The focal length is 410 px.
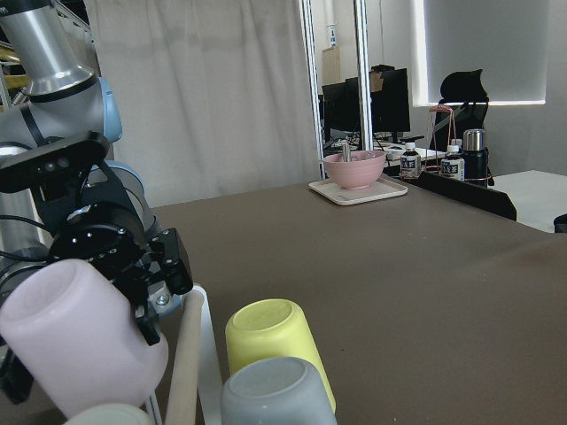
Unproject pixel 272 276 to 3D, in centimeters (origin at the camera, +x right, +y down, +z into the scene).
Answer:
(-2.2, 11.8, 73.6)

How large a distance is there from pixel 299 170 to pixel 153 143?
2.303 feet

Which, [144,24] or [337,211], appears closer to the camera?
[337,211]

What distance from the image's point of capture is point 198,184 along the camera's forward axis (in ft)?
6.446

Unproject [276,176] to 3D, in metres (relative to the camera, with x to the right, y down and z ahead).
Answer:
(-0.038, -0.171, 2.027)

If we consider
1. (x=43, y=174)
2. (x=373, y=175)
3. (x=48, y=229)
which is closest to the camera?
(x=43, y=174)

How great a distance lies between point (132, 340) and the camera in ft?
0.825

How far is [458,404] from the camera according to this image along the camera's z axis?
0.399 metres

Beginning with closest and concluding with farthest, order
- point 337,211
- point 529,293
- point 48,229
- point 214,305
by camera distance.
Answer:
point 48,229 → point 529,293 → point 214,305 → point 337,211

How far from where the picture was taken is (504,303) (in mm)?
560

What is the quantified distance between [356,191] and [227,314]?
0.712 meters

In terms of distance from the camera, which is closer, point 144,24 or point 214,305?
point 214,305

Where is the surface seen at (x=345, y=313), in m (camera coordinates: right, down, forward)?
(0.088, 0.147, 0.587)

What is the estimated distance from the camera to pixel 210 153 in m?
1.954

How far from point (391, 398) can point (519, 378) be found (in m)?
0.135

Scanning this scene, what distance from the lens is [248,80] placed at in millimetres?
1939

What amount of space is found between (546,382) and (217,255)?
0.620 m

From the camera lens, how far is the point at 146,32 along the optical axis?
1.833 metres

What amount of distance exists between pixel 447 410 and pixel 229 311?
0.343m

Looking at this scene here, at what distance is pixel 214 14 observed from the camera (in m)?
1.870

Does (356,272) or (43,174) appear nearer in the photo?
(43,174)

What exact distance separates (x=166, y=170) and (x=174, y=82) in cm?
40.4

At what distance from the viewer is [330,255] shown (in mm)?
798
